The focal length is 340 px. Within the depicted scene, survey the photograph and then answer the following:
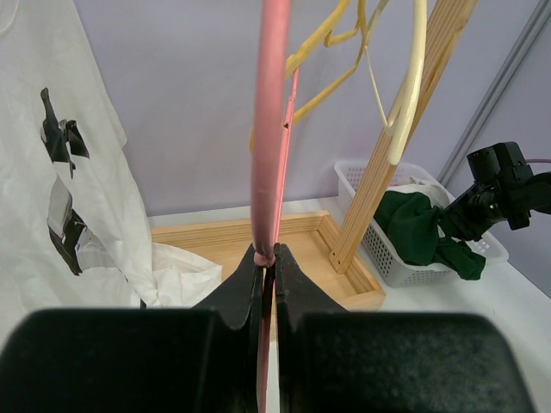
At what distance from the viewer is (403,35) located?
0.659 meters

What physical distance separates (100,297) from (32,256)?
0.431 feet

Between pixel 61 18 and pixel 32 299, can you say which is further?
pixel 61 18

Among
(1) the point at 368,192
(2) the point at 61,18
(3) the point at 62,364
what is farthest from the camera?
(1) the point at 368,192

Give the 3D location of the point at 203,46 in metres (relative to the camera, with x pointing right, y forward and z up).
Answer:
(-0.116, 0.529, 0.260)

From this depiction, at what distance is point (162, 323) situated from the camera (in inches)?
1.32

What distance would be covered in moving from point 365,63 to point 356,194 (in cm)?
27.9

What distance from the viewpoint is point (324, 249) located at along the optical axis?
710 mm

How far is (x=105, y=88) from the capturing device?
1.685 feet

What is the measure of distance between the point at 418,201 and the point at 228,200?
0.397m

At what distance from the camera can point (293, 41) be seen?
57.6cm

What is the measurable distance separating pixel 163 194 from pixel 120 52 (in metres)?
0.278

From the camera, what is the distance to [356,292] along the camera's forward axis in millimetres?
632

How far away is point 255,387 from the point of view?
2.58 inches

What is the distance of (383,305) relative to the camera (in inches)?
24.77

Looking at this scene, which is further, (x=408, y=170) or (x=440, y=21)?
(x=408, y=170)

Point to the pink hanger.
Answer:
[269, 129]

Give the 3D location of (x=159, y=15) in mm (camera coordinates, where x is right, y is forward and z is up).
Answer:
(-169, 479, 281)
